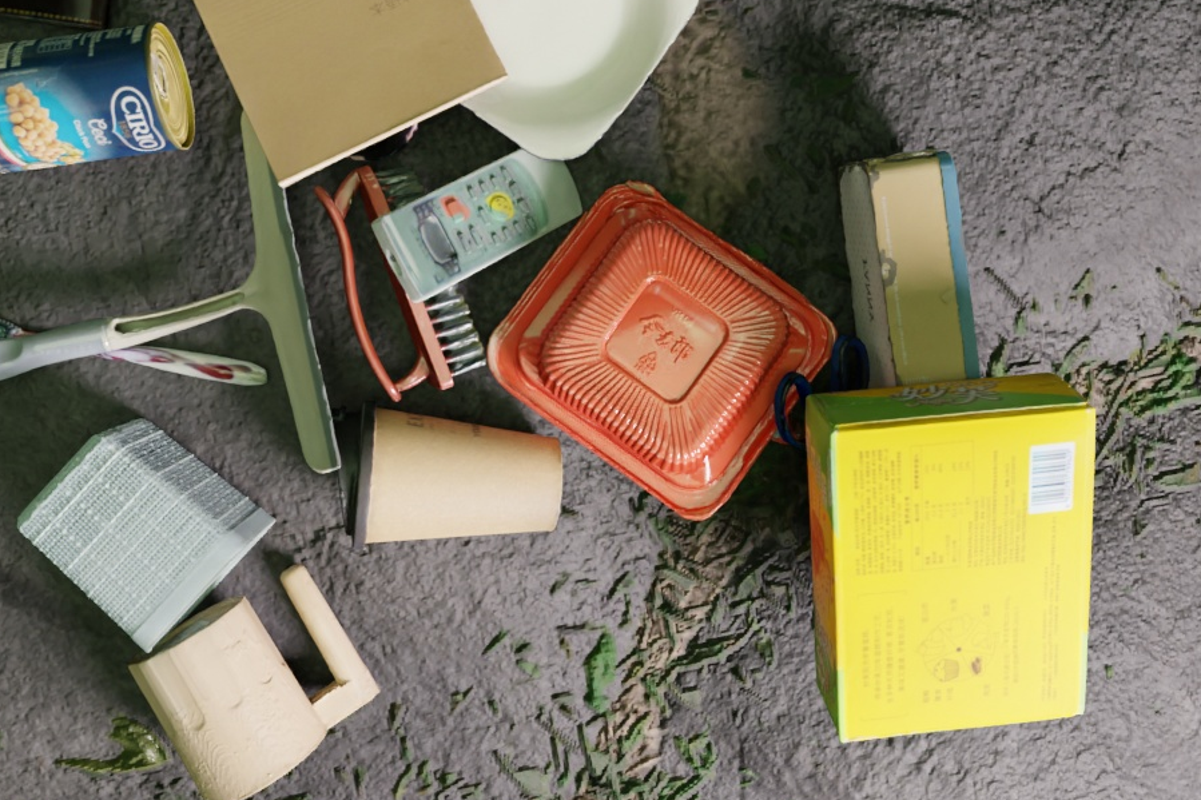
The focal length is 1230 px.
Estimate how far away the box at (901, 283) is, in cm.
79.0
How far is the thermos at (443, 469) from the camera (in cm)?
77.5
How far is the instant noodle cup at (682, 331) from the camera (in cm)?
77.1
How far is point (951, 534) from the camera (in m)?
0.71
